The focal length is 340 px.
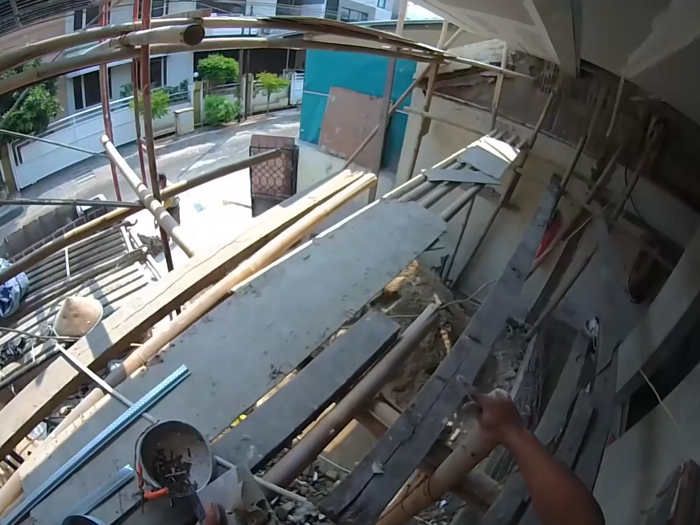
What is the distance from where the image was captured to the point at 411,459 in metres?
0.716

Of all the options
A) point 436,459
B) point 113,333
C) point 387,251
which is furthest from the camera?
point 387,251

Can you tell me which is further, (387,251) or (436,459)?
(387,251)

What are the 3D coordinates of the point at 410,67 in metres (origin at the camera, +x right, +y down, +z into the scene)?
(0.864, -2.860, 4.271)

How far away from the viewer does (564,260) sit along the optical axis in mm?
3575

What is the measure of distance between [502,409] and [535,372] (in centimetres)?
340.6

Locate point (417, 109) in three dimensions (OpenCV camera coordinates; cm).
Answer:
(89.1, -206.3, 412.9)

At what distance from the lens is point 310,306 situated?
1.094 m

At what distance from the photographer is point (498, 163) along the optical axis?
99.53 inches

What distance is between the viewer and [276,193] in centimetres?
651.0

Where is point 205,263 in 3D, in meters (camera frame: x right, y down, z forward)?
(-0.532, -0.001, 1.169)

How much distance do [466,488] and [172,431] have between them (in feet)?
2.544

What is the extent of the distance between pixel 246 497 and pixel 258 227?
1168 mm

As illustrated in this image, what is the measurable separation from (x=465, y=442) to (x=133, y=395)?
864 millimetres

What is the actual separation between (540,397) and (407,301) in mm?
1776

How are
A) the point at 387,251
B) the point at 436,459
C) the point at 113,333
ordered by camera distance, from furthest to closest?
the point at 387,251, the point at 113,333, the point at 436,459

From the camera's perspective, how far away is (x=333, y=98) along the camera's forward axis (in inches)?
209.59

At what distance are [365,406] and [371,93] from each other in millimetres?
4922

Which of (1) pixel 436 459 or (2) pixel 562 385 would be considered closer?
(1) pixel 436 459

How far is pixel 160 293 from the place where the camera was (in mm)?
1035

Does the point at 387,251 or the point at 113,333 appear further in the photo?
the point at 387,251

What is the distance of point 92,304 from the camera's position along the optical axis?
161.9cm

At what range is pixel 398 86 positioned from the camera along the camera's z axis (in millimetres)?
4618
